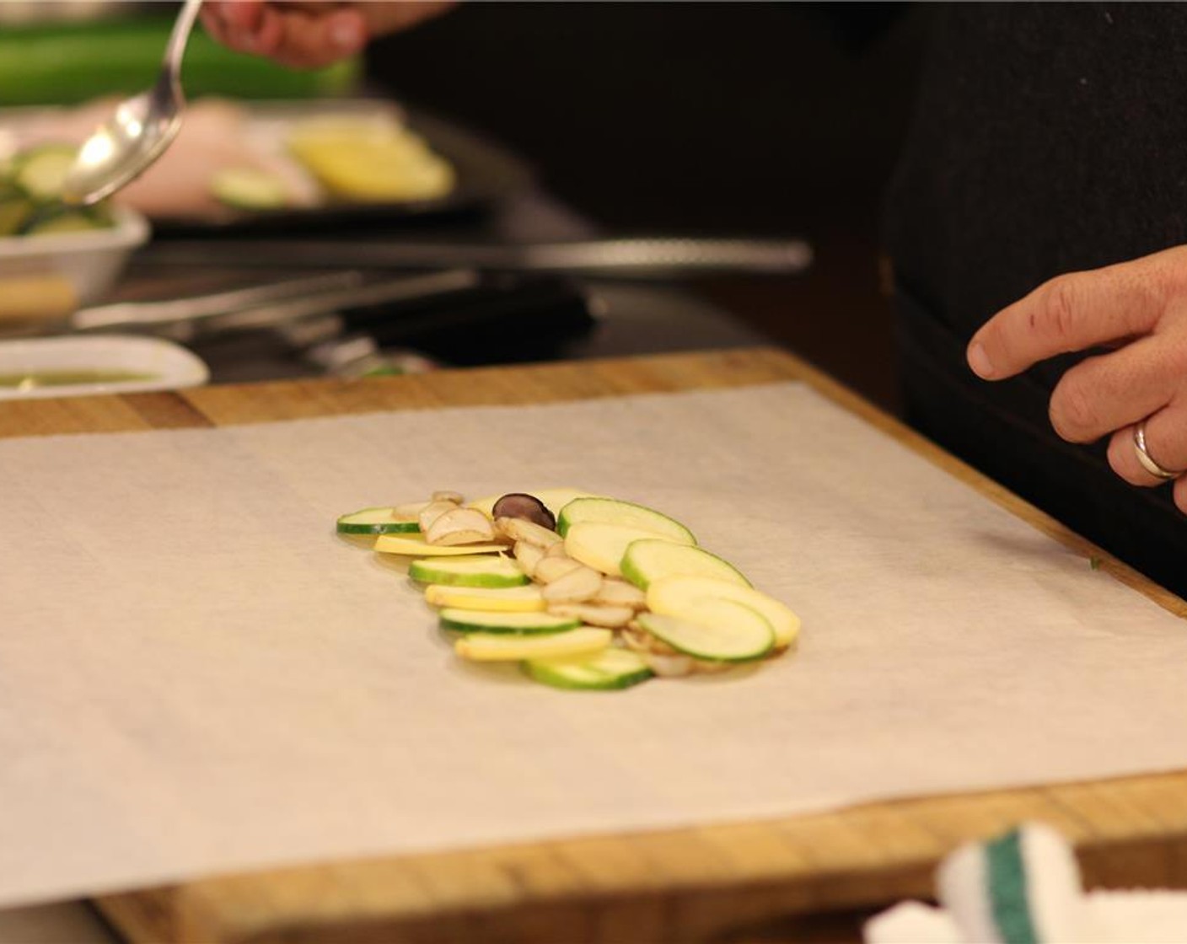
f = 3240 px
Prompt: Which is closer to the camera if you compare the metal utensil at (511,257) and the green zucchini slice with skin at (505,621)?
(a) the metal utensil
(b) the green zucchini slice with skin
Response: (b)

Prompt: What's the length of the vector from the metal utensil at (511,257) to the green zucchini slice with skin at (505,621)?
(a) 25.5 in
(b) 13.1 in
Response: (a)

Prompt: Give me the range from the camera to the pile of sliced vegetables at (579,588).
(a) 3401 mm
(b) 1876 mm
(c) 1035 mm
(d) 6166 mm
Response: (c)

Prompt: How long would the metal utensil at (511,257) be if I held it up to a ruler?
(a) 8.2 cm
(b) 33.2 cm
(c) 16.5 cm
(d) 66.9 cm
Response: (b)

